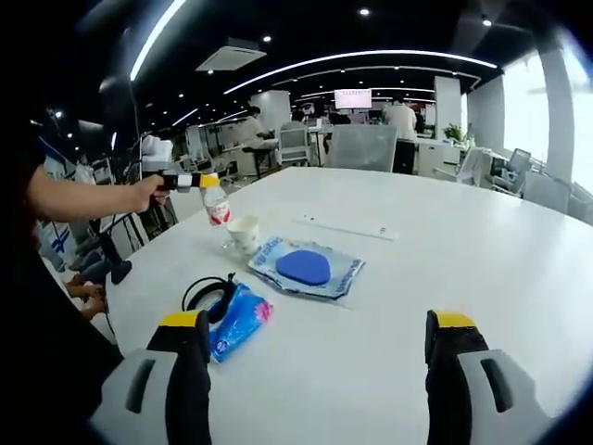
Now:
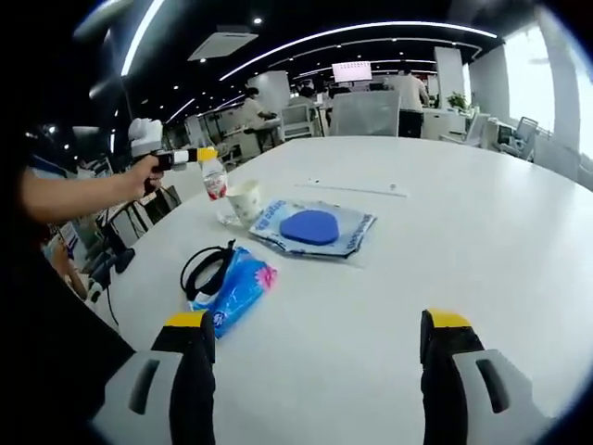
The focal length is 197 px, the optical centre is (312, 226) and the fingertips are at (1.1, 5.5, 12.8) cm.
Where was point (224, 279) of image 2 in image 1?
[227, 312]
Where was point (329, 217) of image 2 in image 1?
[321, 259]
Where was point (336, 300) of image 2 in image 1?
[326, 337]
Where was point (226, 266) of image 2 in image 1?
[228, 300]
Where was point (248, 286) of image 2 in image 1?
[248, 319]
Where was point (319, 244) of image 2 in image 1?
[312, 284]
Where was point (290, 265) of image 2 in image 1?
[286, 302]
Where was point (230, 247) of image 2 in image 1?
[230, 279]
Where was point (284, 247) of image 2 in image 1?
[281, 285]
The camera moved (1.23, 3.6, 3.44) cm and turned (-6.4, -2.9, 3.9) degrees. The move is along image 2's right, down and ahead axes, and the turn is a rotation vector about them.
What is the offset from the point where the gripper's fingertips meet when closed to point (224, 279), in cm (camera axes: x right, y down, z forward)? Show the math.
Same point in image 1: (227, 312)
Lens distortion: too large to triangulate
Depth: about 24.6 cm
Right of the camera: about -12.2 cm
Down from the camera: about 7.4 cm
From the fingertips = (right, down, depth) - fingertips = (-12.2, 7.4, 24.6) - (1.1, 5.5, 12.8) = (-13.3, 1.9, 11.8) cm
Between the fingers? no
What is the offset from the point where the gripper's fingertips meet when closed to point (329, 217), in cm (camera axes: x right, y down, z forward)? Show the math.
Same point in image 1: (321, 259)
Lens distortion: small
Without the rotation = (321, 259) rotated by (6.4, 2.9, -3.9) degrees = (332, 236)
Shift in y = 236 - 217 = 19 px
Pixels from centre = 236 - 226 = 10 px
Depth = (focal length * move down - pixels from centre * move ahead) / shift = (197 * 3.6 - 10 * 3.44) / 19 = (709.2 - 34.4) / 19 = 674.8 / 19 = 35.5 cm
Right of the camera = (x - centre x) * depth / focal length = (329 - 312) * 35.5 / 197 = 3.1 cm
Down from the camera = (y - centre y) * depth / focal length = (217 - 226) * 35.5 / 197 = -1.6 cm
From the fingertips = (right, down, depth) - fingertips = (3.1, -1.6, 35.5) - (1.1, 5.5, 12.8) = (2.0, -7.1, 22.7) cm
Between the fingers? no
